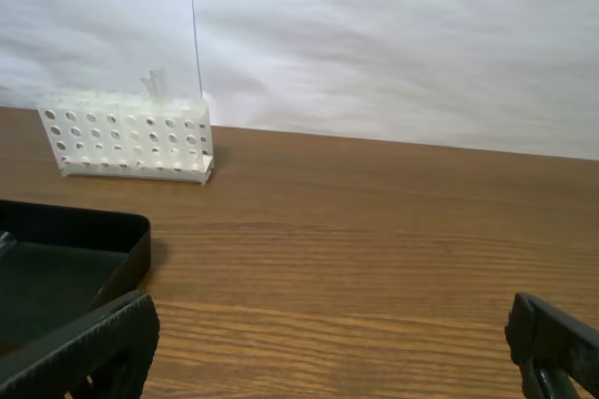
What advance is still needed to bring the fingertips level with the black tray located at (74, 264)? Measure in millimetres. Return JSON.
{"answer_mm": 184}
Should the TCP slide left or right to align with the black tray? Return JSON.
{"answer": "left"}
